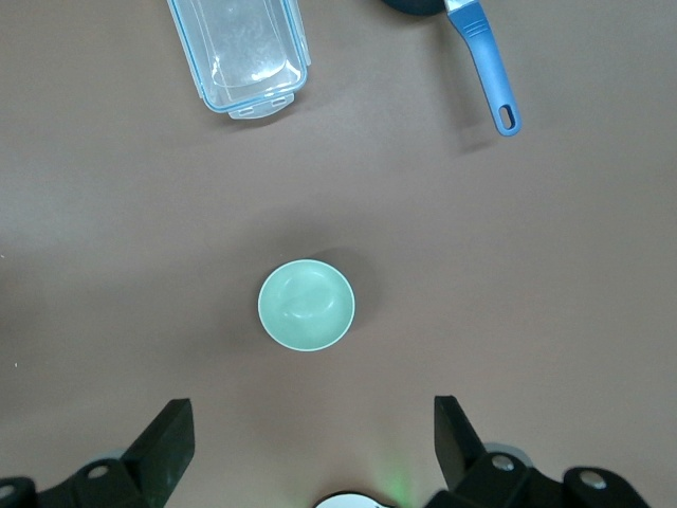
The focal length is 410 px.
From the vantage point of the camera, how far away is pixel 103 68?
1.765 ft

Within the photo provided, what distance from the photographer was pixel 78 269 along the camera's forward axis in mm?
595

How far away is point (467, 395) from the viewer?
2.168 ft

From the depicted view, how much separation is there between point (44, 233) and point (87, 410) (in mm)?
284

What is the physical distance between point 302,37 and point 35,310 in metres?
0.547

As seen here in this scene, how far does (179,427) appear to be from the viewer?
0.137 metres

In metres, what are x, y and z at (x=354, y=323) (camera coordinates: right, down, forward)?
(0.021, 0.104, 0.628)

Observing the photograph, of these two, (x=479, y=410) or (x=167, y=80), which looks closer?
(x=167, y=80)

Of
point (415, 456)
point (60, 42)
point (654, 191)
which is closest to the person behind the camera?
point (60, 42)

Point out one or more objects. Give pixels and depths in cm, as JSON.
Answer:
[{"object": "green bowl", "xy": [306, 306], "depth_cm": 61.5}]

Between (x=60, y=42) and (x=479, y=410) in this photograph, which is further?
(x=479, y=410)

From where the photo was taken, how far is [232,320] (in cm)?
61.9

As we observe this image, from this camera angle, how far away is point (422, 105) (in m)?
0.564

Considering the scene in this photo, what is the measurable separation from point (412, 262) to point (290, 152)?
0.238 metres

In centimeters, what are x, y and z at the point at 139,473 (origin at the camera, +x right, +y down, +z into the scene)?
(-5.6, 6.0, 11.2)

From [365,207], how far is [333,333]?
0.623 feet

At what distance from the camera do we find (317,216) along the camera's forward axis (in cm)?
59.2

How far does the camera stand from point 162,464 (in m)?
0.123
